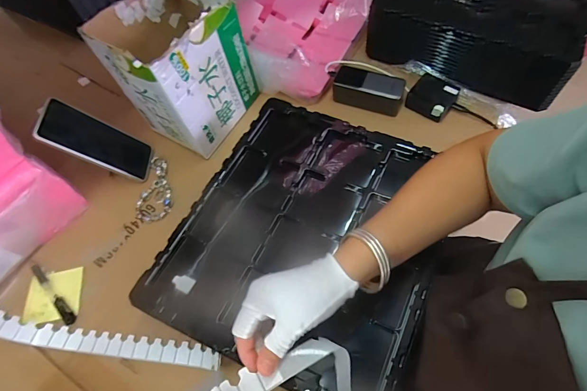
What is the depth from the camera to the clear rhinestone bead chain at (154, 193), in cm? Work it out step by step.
Opposite edges: (165, 159), (142, 223)
Real size parallel to the image plane ≈ 11.7 cm
Size in pixels = √((165 - 142)² + (223 - 159)²) = 68 px
Focal length ≈ 340 px
Distance from the camera = focal length × real size / size in pixels = 340 × 11.7 / 68 = 58.5 cm
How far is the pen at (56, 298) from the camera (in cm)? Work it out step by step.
Opposite edges: (31, 265), (73, 324)
Real size parallel to the image plane ≈ 10.9 cm
Size in pixels = √((73 - 31)² + (324 - 265)²) = 72 px
Distance from the camera = focal length × real size / size in pixels = 340 × 10.9 / 72 = 51.5 cm
